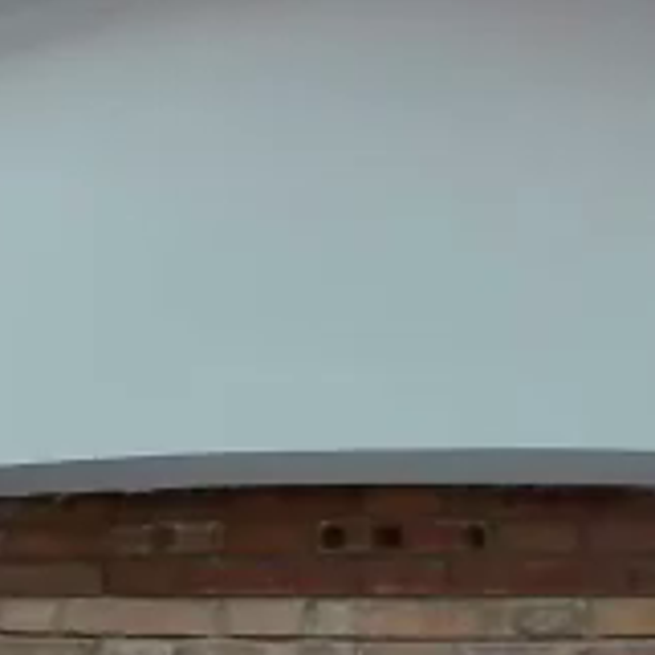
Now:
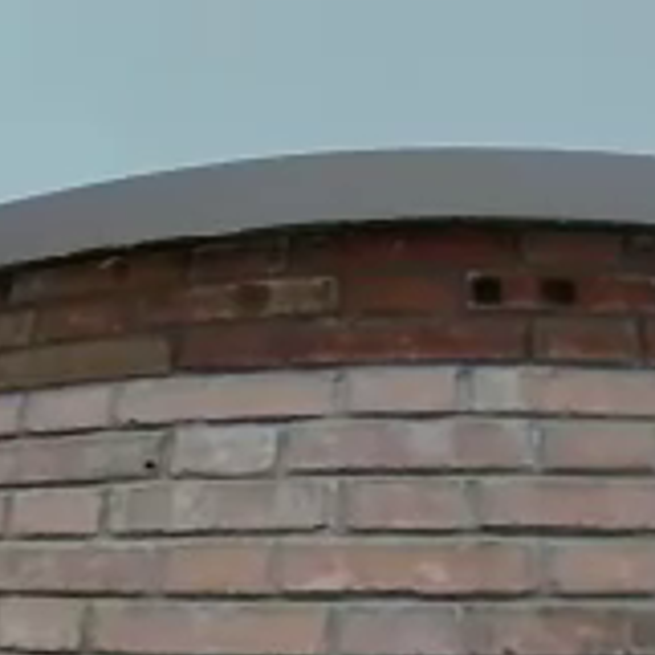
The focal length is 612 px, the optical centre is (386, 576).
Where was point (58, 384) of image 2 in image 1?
[20, 595]
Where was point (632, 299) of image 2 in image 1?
[445, 540]
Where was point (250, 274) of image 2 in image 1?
[161, 518]
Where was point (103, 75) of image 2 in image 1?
[51, 357]
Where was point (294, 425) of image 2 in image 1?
[186, 642]
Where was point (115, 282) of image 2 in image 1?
[64, 516]
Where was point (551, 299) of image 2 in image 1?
[381, 543]
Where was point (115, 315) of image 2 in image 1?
[63, 543]
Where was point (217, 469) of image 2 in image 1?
out of view
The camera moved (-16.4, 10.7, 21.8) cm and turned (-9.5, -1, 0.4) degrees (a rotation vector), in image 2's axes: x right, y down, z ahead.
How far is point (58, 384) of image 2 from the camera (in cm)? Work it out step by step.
Match in image 1: (20, 595)
Lens distortion: too large to triangulate
Depth: about 61.7 cm
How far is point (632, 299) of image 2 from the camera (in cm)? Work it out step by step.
Match in image 1: (445, 540)
Lens distortion: too large to triangulate
Depth: about 58.6 cm
